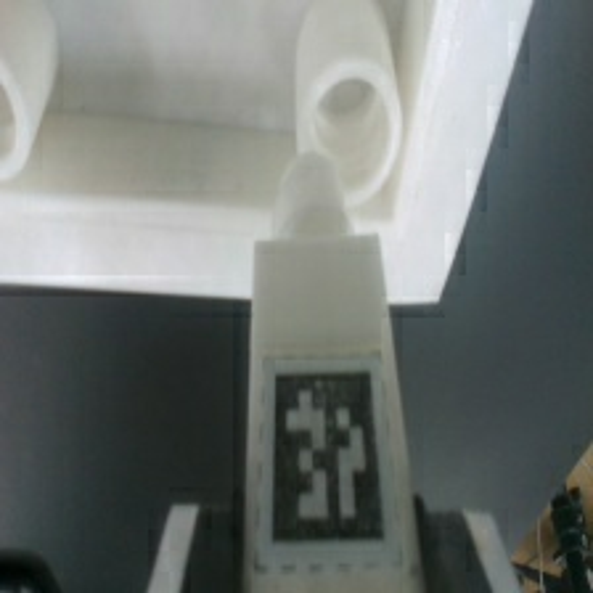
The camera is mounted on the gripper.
Please tell me the depth of point <17, 215> as seen from the camera.
Answer: About 0.140 m.
Camera-to-point <43, 109> range?
Answer: About 0.137 m.
Determine the distance from point <440, 54> to point <496, 83>.
Answer: About 0.019 m.
I need to know which is nearer the camera, point <525, 191> or point <125, 456>.
Answer: Point <525, 191>.
Estimate the distance that separates point <125, 456> and point <491, 168>.
Answer: About 0.234 m.
How long would a straight line from point <43, 109> to point <17, 215> be?
Answer: About 0.022 m.
In this picture, how far from the camera is point <440, 54>?
Answer: About 0.121 m.
In this picture, how far from the camera is point <496, 83>?
Answer: About 0.126 m.
